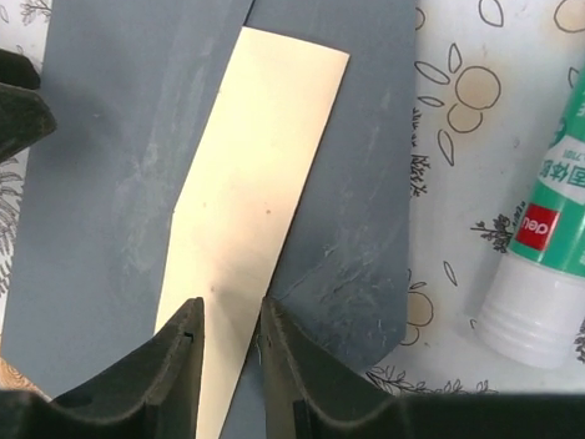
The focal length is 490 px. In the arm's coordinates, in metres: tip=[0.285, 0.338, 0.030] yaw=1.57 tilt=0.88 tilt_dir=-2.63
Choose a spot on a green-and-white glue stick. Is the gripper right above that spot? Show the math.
Green-and-white glue stick: at (580, 210)
Where the gripper would land: (251, 300)
Error right in the image ≈ 0.085 m
Error up in the image ≈ 0.032 m
Image right, in the arm's axes = (cos(yaw), sin(yaw)) = (cos(1.57), sin(1.57)) = (0.001, 1.000)
Image up, in the arm's axes = (-sin(yaw), cos(yaw)) = (-1.000, 0.001)
Move = error right × image right + error up × image up = 0.085 × (0.001, 1.000) + 0.032 × (-1.000, 0.001) = (-0.032, 0.085) m
Target = tip + move = (0.285, 0.338) + (-0.032, 0.085) = (0.253, 0.423) m
Length of the move = √((-0.032)² + 0.085²) = 0.091 m
Lined up (within 0.02 m)? 0.091 ≥ 0.02, so no
